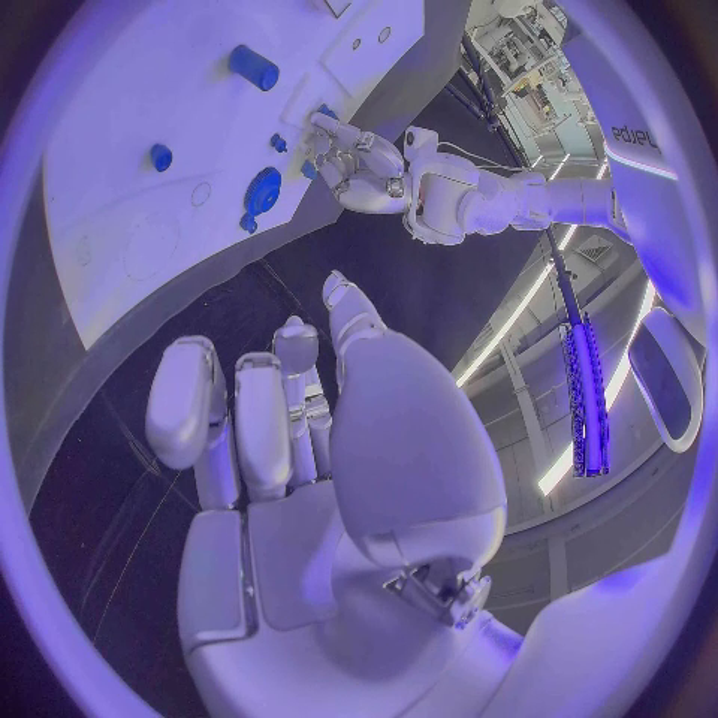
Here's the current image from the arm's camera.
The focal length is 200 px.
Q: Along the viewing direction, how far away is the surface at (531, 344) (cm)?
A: 232.2 cm
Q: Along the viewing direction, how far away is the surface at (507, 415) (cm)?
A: 228.0 cm
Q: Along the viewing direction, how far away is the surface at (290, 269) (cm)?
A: 92.1 cm
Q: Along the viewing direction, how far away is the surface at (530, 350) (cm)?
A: 227.9 cm
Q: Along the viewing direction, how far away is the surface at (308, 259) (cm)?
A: 100.2 cm
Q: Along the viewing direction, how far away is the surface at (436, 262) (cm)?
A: 113.0 cm
